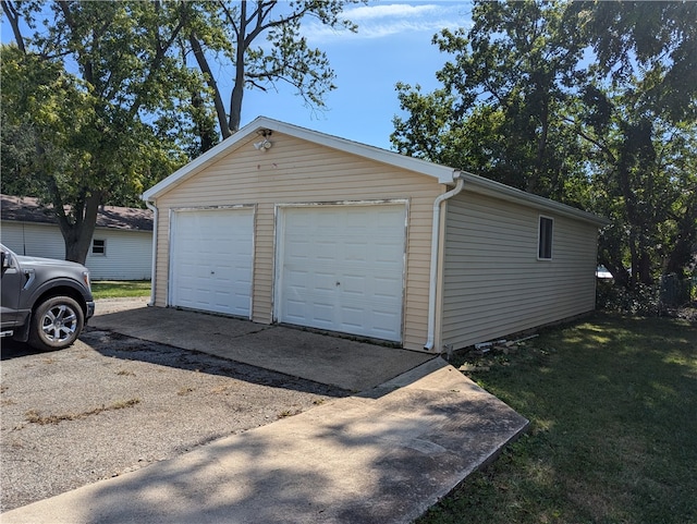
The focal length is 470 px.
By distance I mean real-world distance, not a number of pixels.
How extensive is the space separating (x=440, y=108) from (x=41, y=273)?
18199mm

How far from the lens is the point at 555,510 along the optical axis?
10.0 ft

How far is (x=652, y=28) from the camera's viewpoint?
36.4ft

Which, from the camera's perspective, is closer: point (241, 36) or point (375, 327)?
point (375, 327)

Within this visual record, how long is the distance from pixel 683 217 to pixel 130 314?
60.8 feet

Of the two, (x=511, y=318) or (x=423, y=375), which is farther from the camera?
(x=511, y=318)

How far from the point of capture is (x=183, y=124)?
858 inches

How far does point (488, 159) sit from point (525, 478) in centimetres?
1646

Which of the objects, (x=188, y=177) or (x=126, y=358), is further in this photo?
(x=188, y=177)

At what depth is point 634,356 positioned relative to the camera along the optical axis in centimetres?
804

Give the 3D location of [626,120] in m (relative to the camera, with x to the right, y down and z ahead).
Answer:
(9.68, -4.92, 16.23)

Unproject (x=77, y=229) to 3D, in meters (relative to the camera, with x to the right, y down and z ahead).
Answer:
(-11.11, -1.34, 19.16)

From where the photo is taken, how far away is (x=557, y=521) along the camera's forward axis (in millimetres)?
2936

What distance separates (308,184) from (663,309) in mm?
12315

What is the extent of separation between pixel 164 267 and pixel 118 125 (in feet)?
30.9

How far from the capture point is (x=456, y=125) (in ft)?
65.4

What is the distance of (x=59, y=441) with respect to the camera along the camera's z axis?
3.65 metres

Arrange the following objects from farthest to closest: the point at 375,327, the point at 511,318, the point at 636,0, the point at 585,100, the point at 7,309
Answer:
the point at 585,100 > the point at 636,0 > the point at 511,318 > the point at 375,327 > the point at 7,309

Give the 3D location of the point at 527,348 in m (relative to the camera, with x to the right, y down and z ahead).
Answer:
(3.12, 1.50, 8.12)

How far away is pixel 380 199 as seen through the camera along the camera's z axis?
7477mm

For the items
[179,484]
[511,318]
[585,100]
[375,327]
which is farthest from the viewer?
[585,100]

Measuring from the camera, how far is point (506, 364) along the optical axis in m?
6.89

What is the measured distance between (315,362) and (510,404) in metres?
2.57
